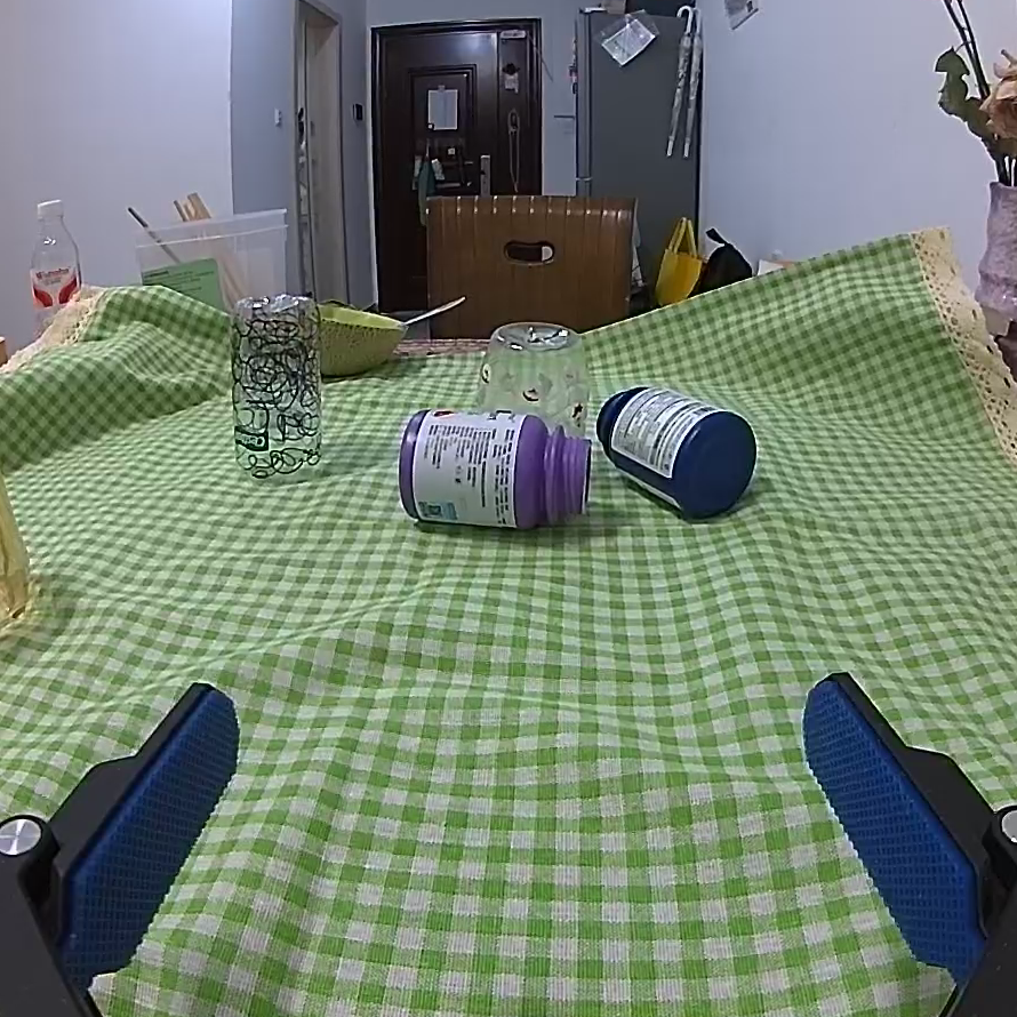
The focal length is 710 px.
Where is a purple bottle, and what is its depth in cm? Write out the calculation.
Position in the image: (498, 470)
Edges: (399, 464), (589, 475)
Size in pixels = sqrt((589 - 399)^2 + (475 - 464)^2) = 190 px
True size: about 10.0 cm
Distance = focal length * true size / size in pixels = 710 * 10.0 / 190 = 37.4 cm
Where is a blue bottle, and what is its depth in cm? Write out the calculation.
Position in the image: (688, 449)
Edges: (646, 490), (704, 403)
Size in pixels = sqrt((704 - 646)^2 + (490 - 403)^2) = 105 px
True size: about 6.0 cm
Distance = focal length * true size / size in pixels = 710 * 6.0 / 105 = 40.6 cm
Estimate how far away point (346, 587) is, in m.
0.34
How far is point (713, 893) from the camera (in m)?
0.18
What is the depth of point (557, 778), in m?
0.22
